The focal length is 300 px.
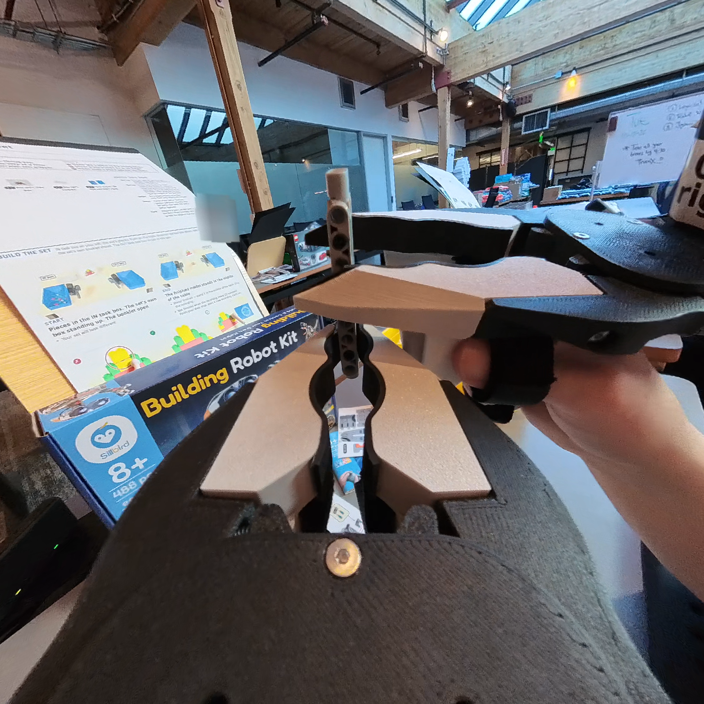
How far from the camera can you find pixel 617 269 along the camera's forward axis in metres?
0.102

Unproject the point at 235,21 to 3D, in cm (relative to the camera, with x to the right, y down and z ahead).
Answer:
(-144.2, -408.5, 364.6)

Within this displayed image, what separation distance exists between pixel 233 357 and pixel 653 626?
46.0cm

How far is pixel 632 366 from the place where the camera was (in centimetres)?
11.6

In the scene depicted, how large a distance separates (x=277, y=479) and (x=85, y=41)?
16.699 ft

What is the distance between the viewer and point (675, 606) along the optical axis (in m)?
0.249

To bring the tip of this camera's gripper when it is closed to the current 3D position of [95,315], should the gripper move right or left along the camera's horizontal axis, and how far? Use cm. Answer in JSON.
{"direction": "left", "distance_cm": 31.2}

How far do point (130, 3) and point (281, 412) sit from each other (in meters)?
4.746

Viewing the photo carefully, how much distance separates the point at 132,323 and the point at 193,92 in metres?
4.625

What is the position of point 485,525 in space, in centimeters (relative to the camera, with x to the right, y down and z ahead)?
(2.6, 3.4, 5.8)

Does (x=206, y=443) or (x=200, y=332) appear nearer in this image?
(x=206, y=443)

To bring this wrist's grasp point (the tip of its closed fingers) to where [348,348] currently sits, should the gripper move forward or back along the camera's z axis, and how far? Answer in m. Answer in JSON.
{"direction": "back", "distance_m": 0.024}

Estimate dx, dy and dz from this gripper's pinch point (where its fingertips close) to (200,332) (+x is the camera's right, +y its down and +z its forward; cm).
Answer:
(-23.3, -1.6, 30.3)

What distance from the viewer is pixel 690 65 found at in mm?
4344

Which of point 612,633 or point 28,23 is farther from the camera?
point 28,23

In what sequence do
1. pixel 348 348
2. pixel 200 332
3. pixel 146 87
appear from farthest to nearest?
1. pixel 146 87
2. pixel 200 332
3. pixel 348 348

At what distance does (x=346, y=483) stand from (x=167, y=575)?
0.401 meters

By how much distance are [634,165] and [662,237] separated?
386.6cm

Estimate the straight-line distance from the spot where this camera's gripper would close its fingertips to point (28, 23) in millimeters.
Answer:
4847

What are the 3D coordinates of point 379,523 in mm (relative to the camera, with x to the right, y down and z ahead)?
(33, 206, 354)

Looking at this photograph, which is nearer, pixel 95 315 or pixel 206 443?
pixel 206 443

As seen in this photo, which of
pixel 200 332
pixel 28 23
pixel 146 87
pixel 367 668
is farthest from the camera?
pixel 146 87

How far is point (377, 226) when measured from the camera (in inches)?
5.43

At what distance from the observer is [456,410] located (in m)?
0.084

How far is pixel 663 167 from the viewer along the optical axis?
2.570 meters

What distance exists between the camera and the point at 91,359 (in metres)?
0.350

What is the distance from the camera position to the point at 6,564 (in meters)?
0.333
